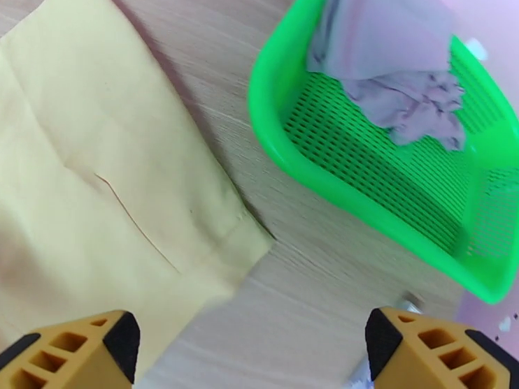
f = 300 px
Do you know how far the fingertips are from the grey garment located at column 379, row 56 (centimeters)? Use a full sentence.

The grey garment located at column 379, row 56 is 26.9 centimetres away.

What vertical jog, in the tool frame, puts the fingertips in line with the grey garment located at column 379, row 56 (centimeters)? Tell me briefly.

Move the gripper 8.3 centimetres up.

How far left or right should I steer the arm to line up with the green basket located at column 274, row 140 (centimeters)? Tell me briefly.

From here, 1.2 centimetres to the right.

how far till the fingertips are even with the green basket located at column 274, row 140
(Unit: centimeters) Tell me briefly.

Estimated 11.0 centimetres.

